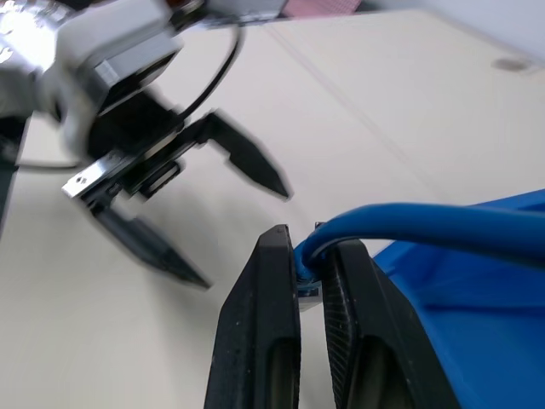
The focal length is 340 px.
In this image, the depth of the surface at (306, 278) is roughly 0.08 m.
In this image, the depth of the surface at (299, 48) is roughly 0.56 m.
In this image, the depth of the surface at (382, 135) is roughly 0.40 m.
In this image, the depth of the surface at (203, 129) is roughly 0.21 m.
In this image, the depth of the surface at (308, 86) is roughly 0.47 m.
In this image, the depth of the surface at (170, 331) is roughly 0.22 m.
